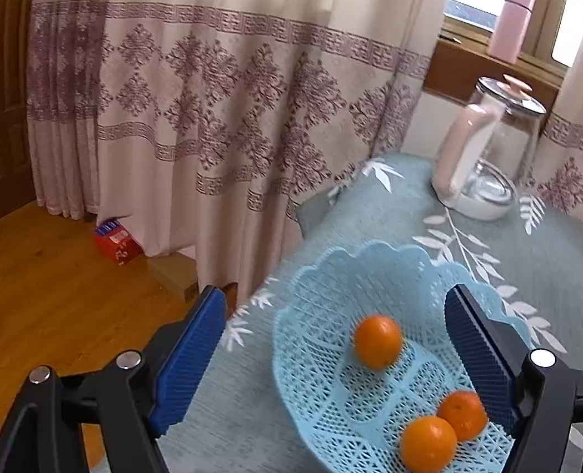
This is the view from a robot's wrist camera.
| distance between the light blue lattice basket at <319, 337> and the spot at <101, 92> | 103.9 centimeters |
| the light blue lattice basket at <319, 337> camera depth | 24.2 centimeters |
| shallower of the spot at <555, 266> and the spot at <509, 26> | the spot at <555, 266> |
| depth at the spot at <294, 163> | 77.2 centimeters |
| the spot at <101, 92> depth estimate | 89.3 centimeters |
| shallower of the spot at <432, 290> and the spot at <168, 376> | the spot at <168, 376> |
